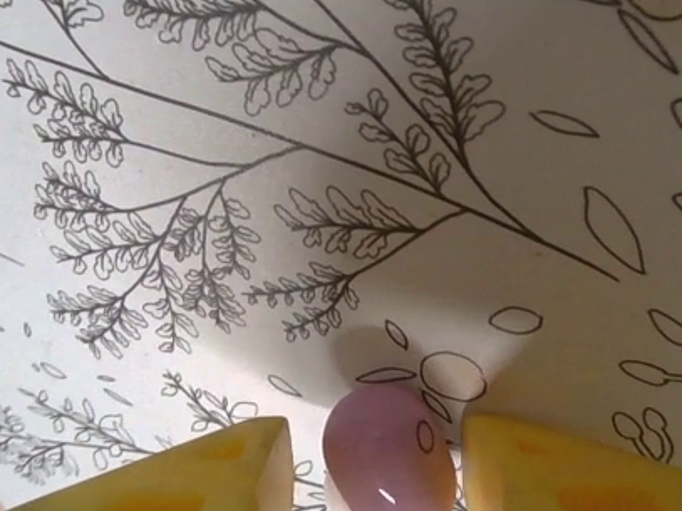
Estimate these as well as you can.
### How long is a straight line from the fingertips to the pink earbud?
9 mm

